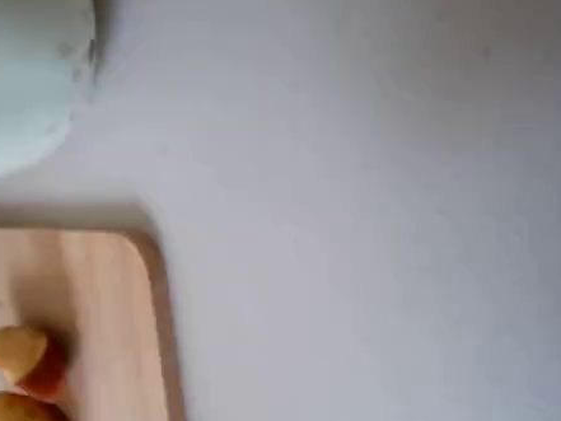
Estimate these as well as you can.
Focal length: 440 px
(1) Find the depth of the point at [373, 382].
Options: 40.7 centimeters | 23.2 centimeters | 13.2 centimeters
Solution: 13.2 centimeters
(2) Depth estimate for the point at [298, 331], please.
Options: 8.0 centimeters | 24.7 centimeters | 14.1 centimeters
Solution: 14.1 centimeters
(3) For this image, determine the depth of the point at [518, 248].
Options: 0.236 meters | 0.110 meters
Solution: 0.110 meters
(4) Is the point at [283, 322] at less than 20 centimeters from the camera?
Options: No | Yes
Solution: Yes
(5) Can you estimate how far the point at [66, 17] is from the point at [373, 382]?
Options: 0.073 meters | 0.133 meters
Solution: 0.133 meters
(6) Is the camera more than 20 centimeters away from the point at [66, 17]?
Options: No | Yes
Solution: No
